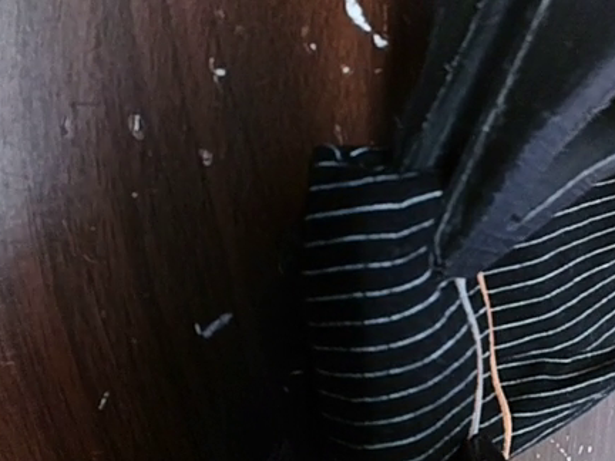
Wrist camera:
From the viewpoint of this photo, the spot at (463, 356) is 0.089 m away.
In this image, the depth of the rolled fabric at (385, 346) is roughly 0.081 m.
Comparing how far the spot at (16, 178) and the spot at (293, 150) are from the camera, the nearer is the spot at (16, 178).
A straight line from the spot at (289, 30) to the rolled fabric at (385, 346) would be 0.065 m long.
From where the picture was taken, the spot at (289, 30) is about 0.094 m away.
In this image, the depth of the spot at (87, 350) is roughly 0.081 m.
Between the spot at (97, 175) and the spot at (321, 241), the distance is 0.041 m.
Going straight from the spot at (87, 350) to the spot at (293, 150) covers 0.056 m.
